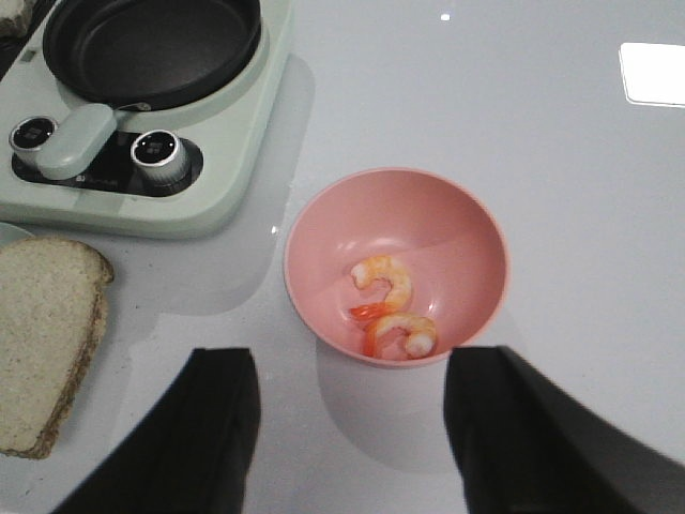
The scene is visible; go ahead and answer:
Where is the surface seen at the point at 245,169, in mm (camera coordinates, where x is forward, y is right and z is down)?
(364, -70, -53)

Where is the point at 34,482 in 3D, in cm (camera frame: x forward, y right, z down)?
(32.2, -19.1, 14.4)

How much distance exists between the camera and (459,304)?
33.5 centimetres

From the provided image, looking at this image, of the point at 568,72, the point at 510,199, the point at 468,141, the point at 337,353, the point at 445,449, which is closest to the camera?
the point at 445,449

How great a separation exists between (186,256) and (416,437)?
208mm

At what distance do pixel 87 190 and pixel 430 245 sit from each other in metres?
0.235

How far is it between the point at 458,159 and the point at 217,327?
228 mm

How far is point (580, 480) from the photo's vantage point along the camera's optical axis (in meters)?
0.073

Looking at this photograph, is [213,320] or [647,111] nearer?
[213,320]

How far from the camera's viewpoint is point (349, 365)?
344 millimetres

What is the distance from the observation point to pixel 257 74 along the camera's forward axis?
0.395 m

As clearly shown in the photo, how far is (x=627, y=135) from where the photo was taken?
429mm

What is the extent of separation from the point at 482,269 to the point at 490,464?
25.6 centimetres

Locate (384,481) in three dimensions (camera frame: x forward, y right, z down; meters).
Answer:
(0.309, 0.022, 0.138)

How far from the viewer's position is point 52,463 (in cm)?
32.8

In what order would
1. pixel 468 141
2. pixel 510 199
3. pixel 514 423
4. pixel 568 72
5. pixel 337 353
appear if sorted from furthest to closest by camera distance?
pixel 568 72
pixel 468 141
pixel 510 199
pixel 337 353
pixel 514 423

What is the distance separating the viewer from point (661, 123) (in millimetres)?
433

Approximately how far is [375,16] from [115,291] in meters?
0.352

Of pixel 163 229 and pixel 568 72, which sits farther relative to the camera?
pixel 568 72

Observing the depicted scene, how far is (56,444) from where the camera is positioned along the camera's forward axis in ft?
1.091

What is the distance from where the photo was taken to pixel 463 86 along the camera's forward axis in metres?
0.465

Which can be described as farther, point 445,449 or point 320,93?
point 320,93

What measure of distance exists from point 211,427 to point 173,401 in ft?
0.035
